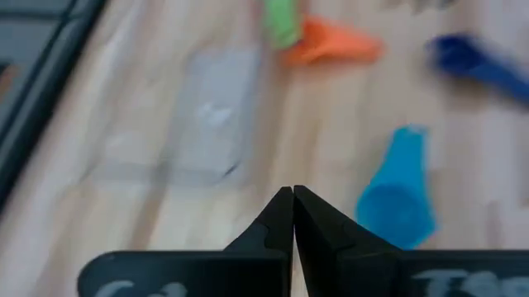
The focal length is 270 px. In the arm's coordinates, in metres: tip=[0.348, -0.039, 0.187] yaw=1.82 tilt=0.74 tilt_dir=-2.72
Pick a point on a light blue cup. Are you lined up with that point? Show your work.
Light blue cup: pixel (393, 206)
Going straight down, the gripper lands at: (304, 234)
Gap right in the image ≈ 0.088 m
Gap up in the image ≈ 0.023 m
Image right, in the arm's axes = (cos(yaw), sin(yaw)) = (cos(1.82), sin(1.82)) = (-0.247, 0.969)
Image up, in the arm's axes = (-sin(yaw), cos(yaw)) = (-0.969, -0.247)
Move = gap right · image right + gap up · image up = 0.088 · (-0.247, 0.969) + 0.023 · (-0.969, -0.247) = (-0.044, 0.080) m
Goal = tip + move = (0.348, -0.039) + (-0.044, 0.080) = (0.304, 0.041) m
Distance to move = √((-0.044)² + 0.080²) = 0.091 m
Lined up (within 0.02 m)? 0.091 ≥ 0.02, so no
